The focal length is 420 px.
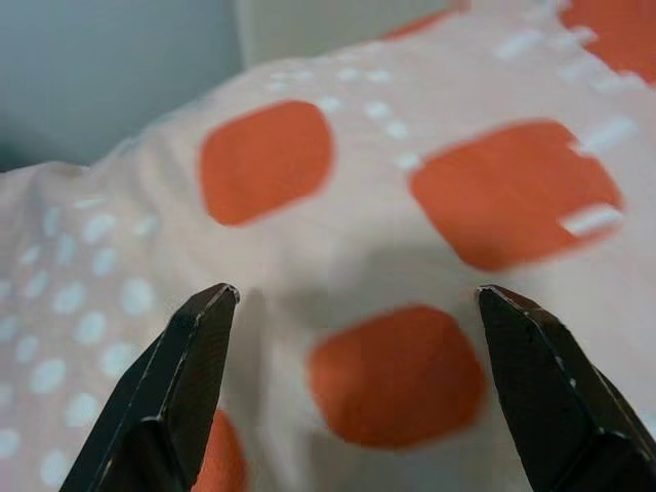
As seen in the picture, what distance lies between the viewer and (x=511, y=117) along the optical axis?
0.140 metres

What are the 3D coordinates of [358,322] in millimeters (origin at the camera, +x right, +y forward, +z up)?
(8, 120, -22)

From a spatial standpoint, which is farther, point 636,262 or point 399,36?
point 399,36

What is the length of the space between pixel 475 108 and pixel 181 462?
0.445 feet

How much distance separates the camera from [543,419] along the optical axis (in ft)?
0.257

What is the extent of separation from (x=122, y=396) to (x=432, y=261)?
8.7 centimetres

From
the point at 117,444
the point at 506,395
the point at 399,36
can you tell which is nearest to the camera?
the point at 117,444

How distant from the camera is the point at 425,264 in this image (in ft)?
0.407

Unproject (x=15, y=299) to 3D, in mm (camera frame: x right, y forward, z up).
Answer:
(-128, 169, -22)

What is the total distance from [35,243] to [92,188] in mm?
34

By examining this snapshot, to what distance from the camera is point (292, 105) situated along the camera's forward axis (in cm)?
16.6

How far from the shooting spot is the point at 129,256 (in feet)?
0.506

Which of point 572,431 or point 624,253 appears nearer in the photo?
point 572,431

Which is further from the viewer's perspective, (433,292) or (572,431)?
(433,292)

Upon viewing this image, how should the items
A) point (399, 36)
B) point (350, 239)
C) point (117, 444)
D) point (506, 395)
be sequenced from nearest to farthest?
point (117, 444) < point (506, 395) < point (350, 239) < point (399, 36)

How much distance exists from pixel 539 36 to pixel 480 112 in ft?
0.156

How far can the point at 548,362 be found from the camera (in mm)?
78

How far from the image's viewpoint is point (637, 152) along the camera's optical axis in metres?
0.123

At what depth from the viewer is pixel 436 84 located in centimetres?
15.8

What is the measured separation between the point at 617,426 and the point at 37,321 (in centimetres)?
18.3

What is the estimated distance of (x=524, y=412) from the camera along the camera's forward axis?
0.085 meters

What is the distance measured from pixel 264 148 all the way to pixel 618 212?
0.117 metres

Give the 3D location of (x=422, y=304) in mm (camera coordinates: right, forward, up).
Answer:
(26, 118, -17)
